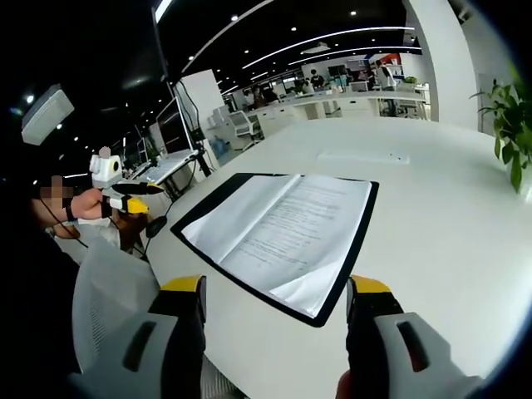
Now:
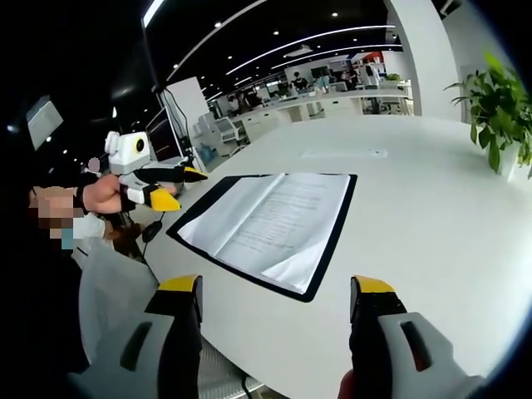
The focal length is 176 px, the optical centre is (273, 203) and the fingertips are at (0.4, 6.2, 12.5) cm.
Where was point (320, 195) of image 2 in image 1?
[339, 203]
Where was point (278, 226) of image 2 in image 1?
[291, 236]
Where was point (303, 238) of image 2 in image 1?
[319, 254]
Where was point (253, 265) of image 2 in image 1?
[262, 280]
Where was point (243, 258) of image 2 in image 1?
[251, 270]
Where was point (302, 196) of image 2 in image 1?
[320, 203]
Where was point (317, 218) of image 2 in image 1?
[336, 230]
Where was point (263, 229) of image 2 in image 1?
[275, 239]
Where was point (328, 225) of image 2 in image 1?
[347, 240]
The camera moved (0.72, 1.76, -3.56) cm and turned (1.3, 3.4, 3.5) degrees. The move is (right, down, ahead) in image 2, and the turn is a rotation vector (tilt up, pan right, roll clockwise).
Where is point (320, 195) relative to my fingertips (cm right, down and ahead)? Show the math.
Match in image 1: (339, 203)
Lens distortion: small
With the camera's turn undone = (339, 203) rotated by (-1.3, -3.4, -3.5) degrees = (327, 203)
Disparity in y = 203 - 195 = 8 px, too small to triangulate
Estimated depth ≈ 36.5 cm
Right of the camera ≈ 10.1 cm
Down from the camera ≈ -1.6 cm
From the fingertips = (right, down, depth) - fingertips = (10.1, -1.6, 36.5) - (0.4, 6.2, 12.5) = (9.7, -7.8, 24.0) cm
If I closed now, would that point be between the fingertips? no
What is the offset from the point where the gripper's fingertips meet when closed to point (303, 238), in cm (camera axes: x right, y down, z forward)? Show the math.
Match in image 1: (319, 254)
Lens distortion: too large to triangulate
Estimated depth ≈ 28.1 cm
Right of the camera ≈ 5.0 cm
Down from the camera ≈ 5.9 cm
From the fingertips = (right, down, depth) - fingertips = (5.0, 5.9, 28.1) - (0.4, 6.2, 12.5) = (4.6, -0.3, 15.6) cm
If I closed now, would that point be between the fingertips? no
